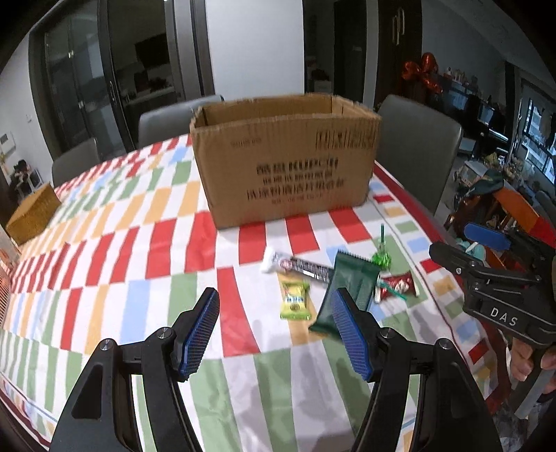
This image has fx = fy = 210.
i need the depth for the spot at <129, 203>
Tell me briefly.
Around 37.4cm.
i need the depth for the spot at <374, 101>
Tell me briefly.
Around 195.6cm.
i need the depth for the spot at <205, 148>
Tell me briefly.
Around 20.7cm.
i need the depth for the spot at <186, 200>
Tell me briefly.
Around 36.2cm.
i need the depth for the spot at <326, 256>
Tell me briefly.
Around 26.5cm.
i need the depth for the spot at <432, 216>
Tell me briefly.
Around 30.4cm.
